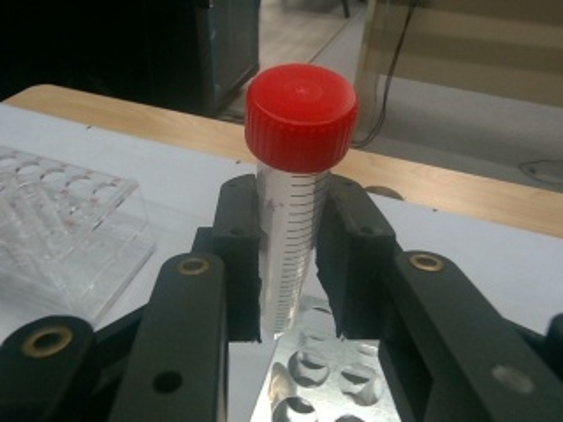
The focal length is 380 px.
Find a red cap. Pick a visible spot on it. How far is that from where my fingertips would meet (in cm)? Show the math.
Where the fingertips would meet: pixel (290, 233), depth ≈ 11.2 cm
Red cap: pixel (299, 111), depth ≈ 5.8 cm
Forward = object depth − fingertip depth = 5.8 − 11.2 = -5.4 cm
Right of the fingertips ≈ -0.3 cm
Down from the fingertips ≈ -2.2 cm
Total distance = √(forward² + right² + down²) = √((-5.4)² + (-0.3)² + (-2.2)²) = 5.8 cm
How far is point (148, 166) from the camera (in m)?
0.41
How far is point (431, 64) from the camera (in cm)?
132.6
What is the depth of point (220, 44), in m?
1.63
